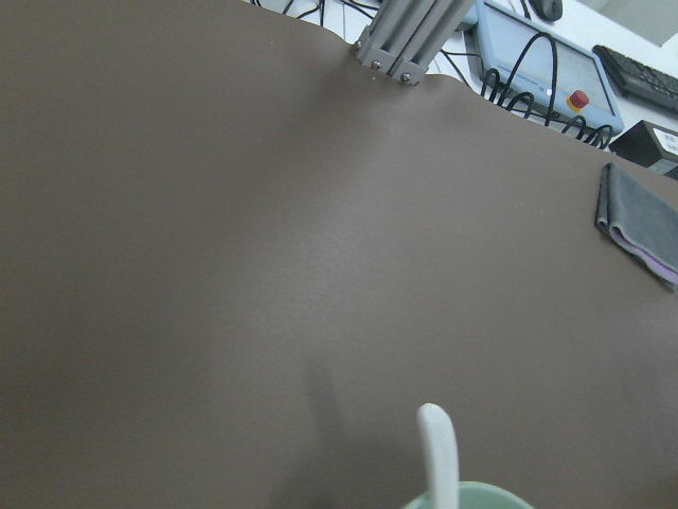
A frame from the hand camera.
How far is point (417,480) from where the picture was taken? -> approximately 29.5 cm
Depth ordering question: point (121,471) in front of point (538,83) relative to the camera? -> yes
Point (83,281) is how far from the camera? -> approximately 26.6 cm
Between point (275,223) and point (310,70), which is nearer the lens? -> point (275,223)
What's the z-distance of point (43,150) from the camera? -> approximately 29.2 cm
